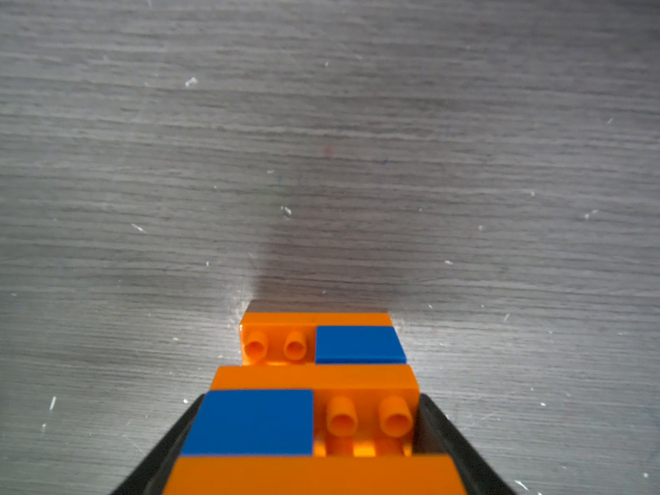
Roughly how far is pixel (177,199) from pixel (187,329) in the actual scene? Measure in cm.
5.6 cm.

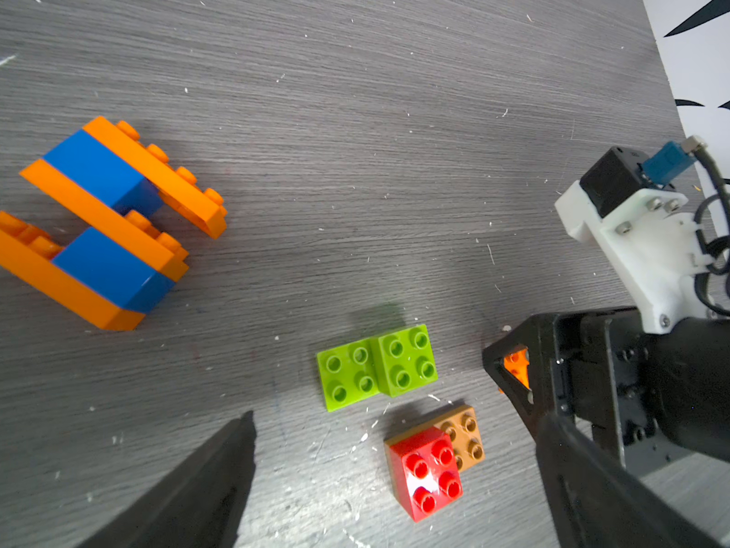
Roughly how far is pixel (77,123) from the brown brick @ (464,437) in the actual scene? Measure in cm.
28.1 cm.

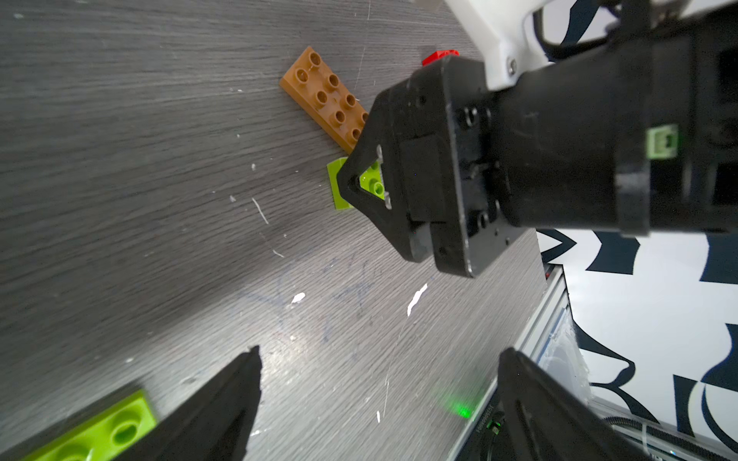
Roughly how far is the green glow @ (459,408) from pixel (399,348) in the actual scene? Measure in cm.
11.5 cm.

